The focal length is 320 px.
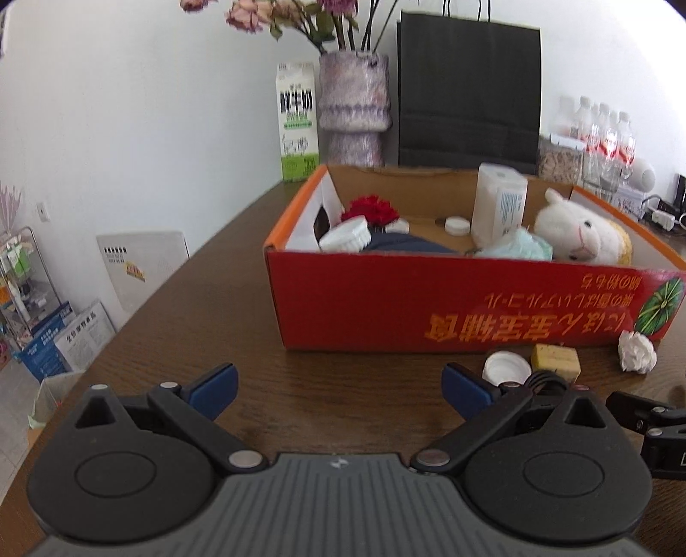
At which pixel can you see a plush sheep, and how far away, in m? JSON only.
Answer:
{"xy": [579, 234], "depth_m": 0.178}

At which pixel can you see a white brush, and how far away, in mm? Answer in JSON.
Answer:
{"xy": [345, 234], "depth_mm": 238}

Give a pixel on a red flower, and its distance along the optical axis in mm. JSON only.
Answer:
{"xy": [370, 208], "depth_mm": 287}

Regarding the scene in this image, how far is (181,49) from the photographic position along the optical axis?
0.541m

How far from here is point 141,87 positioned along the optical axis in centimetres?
60.1

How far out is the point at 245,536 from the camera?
37 mm

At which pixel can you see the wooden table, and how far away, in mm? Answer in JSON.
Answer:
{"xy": [206, 309], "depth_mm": 245}

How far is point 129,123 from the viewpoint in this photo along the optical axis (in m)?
0.658

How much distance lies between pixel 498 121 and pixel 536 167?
0.380 ft

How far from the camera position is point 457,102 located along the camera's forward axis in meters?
0.457

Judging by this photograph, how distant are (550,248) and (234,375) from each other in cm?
21.4

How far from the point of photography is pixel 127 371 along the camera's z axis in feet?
0.602

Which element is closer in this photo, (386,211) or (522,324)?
(522,324)

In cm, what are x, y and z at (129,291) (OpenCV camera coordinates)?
(-77.2, 1.9, 98.9)

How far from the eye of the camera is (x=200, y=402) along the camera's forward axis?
0.337 ft

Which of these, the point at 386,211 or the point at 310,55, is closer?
the point at 386,211

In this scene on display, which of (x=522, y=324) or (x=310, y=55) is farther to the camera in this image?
(x=310, y=55)

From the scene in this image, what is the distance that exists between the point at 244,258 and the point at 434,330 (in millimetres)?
214

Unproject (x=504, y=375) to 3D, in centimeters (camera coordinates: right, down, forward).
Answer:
(9.4, 5.1, 16.2)

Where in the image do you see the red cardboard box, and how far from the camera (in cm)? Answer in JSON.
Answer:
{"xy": [429, 304], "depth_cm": 16.7}

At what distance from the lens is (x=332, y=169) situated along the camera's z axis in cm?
35.2

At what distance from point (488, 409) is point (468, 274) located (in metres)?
0.089
